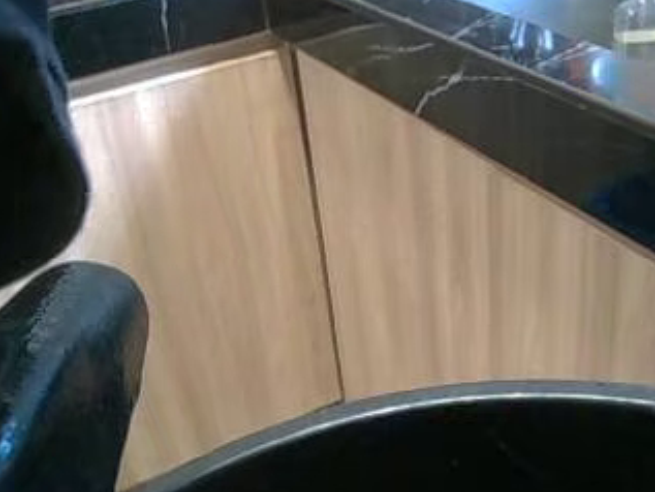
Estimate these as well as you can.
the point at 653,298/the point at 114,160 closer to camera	the point at 653,298
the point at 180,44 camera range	107.1 centimeters
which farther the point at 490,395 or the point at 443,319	the point at 443,319
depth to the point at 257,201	111.8 centimeters
